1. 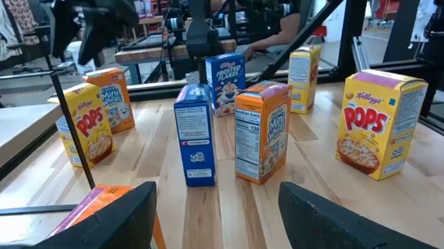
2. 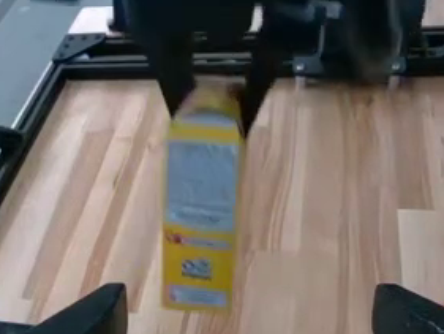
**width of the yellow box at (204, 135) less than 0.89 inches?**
No.

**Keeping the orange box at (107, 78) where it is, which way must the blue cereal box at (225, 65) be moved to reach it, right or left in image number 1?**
left

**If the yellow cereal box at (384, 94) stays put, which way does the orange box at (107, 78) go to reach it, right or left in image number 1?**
right

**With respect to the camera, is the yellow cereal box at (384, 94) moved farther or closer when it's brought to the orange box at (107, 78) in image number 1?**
farther

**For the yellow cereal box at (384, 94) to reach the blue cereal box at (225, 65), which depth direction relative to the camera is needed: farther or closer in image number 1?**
farther

